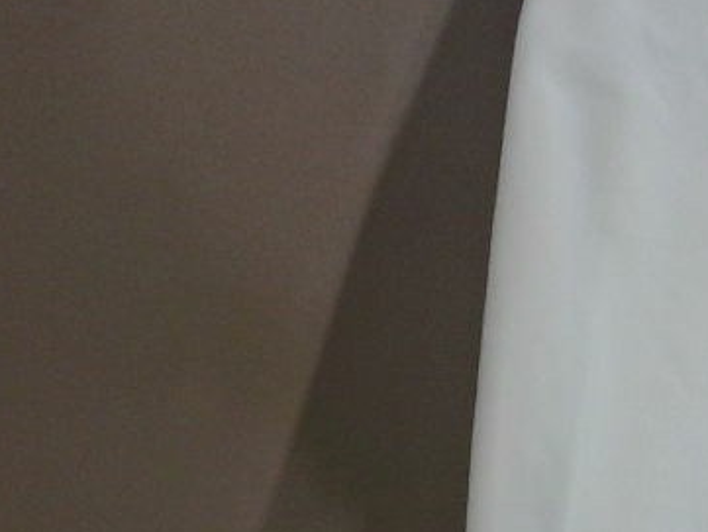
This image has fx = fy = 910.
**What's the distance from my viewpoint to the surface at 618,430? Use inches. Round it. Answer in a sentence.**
The surface at 618,430 sits about 8 inches away.

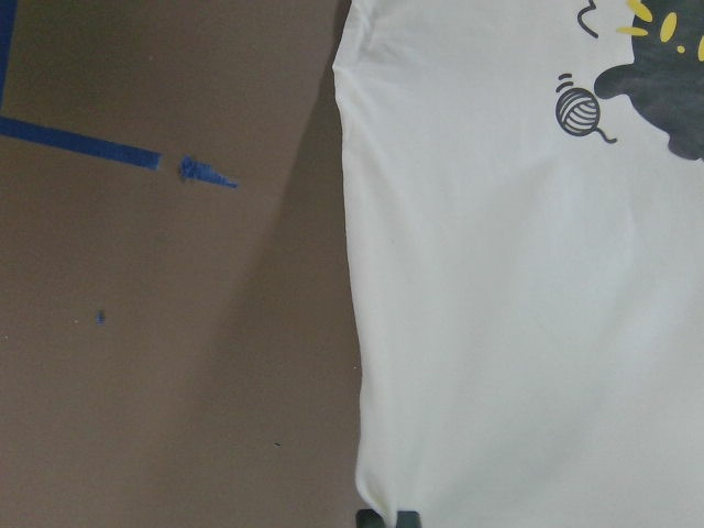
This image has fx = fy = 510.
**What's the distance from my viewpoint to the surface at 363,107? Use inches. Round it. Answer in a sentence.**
The surface at 363,107 sits about 12 inches away.

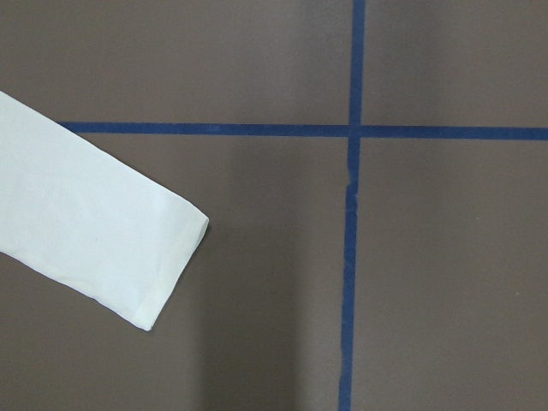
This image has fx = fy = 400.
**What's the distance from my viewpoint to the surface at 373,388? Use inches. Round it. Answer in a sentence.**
The surface at 373,388 sits about 13 inches away.

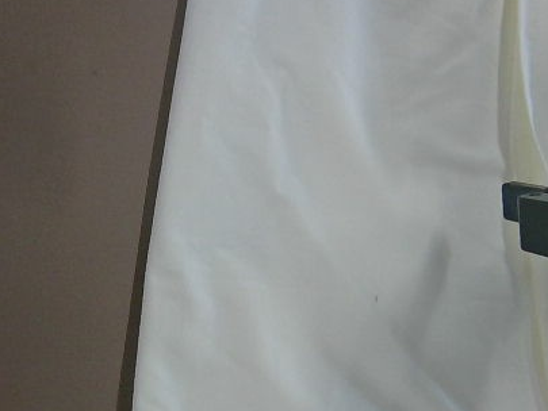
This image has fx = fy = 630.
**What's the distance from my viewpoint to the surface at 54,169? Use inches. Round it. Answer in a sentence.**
The surface at 54,169 sits about 14 inches away.

